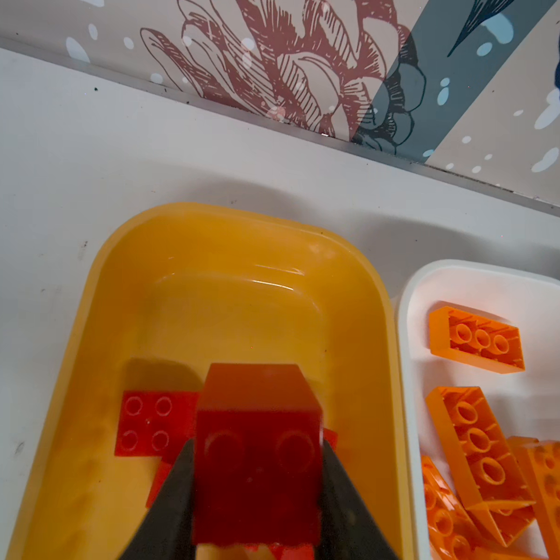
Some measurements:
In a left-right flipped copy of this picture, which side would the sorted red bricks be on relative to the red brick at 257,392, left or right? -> Right
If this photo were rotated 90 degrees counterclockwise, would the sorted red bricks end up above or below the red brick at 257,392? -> Below
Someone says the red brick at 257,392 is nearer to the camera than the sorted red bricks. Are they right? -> Yes
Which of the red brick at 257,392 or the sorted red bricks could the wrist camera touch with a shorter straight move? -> The red brick
